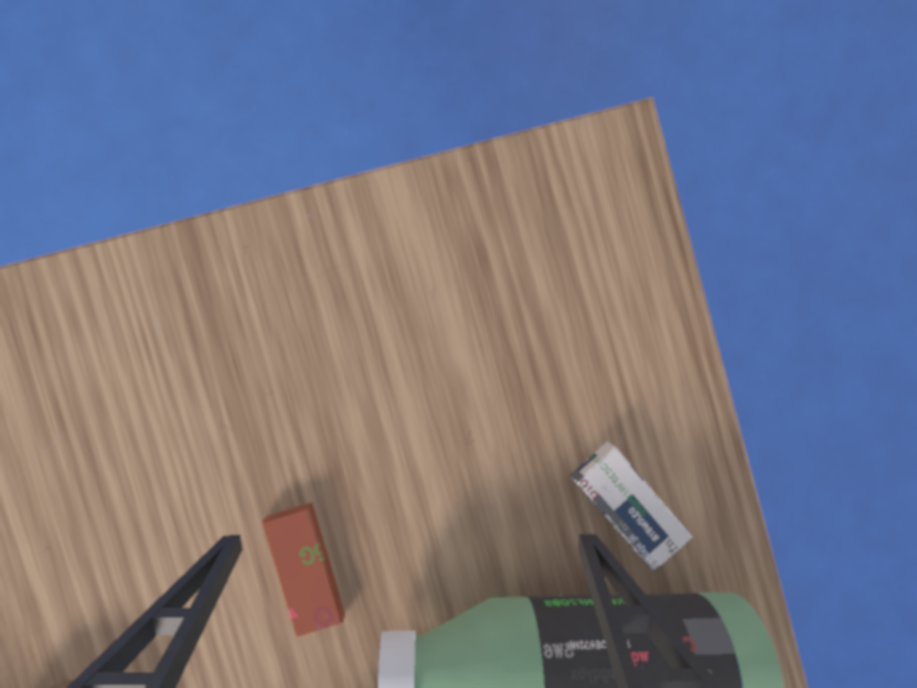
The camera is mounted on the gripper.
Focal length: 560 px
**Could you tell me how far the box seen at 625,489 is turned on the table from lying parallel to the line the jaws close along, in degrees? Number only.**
49

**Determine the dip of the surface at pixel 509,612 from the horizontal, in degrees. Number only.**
79

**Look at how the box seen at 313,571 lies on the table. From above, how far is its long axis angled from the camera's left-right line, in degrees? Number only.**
74

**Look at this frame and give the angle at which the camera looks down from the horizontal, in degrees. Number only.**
87

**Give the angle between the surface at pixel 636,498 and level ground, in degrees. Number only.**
0

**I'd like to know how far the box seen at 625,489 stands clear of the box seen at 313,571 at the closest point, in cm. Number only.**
11.0

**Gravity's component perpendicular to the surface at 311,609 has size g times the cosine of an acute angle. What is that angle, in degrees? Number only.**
0

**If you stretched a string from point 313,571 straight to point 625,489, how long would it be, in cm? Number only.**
13.5

